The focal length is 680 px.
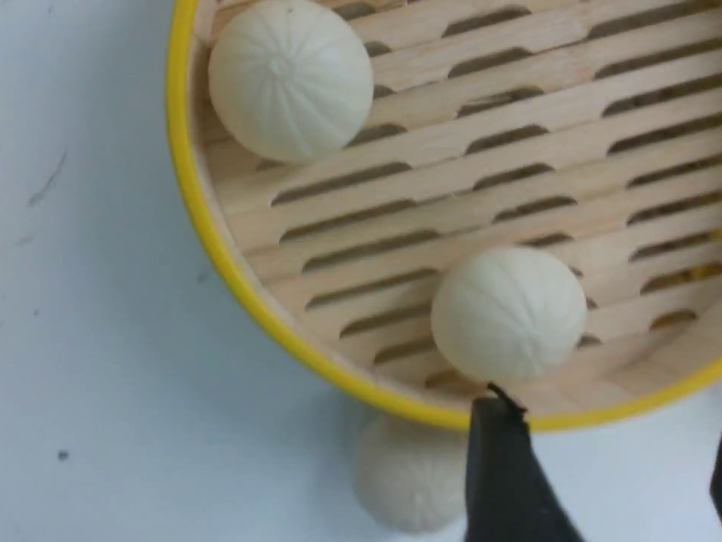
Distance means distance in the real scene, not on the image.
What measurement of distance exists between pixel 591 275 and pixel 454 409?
0.240 ft

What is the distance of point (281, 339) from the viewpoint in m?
0.213

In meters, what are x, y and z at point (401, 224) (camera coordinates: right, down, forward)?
(0.015, -0.017, 0.244)

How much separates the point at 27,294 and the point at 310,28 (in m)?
0.156

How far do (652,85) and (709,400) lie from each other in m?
0.135

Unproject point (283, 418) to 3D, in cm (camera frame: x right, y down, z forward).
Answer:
(-3.2, 6.0, 27.7)

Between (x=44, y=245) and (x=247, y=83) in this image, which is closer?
(x=247, y=83)

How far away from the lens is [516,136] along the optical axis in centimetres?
24.1

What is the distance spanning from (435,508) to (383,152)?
13.3 centimetres

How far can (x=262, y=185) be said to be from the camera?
0.777 feet

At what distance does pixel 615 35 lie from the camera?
0.234 m

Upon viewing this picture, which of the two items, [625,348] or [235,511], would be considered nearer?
[625,348]

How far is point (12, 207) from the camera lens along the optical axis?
0.849ft

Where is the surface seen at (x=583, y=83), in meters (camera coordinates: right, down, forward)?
(0.077, -0.065, 0.237)

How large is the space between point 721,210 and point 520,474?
0.640 feet

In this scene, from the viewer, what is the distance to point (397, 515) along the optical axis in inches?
10.15

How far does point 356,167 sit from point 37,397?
15.8 cm

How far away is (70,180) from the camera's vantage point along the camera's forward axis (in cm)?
25.8

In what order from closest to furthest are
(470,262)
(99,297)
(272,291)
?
(470,262), (272,291), (99,297)

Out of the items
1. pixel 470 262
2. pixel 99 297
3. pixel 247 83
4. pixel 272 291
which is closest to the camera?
pixel 247 83

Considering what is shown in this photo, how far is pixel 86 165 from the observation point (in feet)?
0.845

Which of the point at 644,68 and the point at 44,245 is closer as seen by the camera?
the point at 644,68

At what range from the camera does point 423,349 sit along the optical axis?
253 mm
